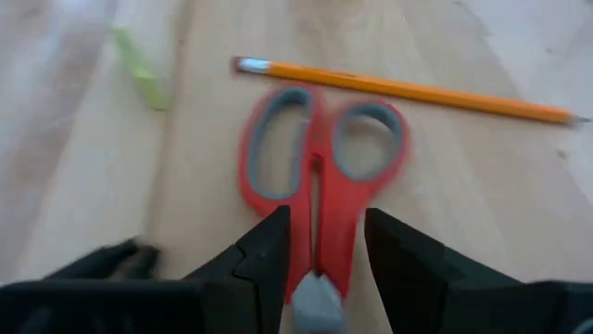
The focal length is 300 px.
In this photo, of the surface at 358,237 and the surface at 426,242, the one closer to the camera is the surface at 426,242.
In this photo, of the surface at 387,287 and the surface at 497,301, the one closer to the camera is the surface at 497,301.
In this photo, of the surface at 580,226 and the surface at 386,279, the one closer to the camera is the surface at 386,279.
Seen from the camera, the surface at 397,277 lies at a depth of 78 millimetres.
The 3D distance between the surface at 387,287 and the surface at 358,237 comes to 39 millimetres.
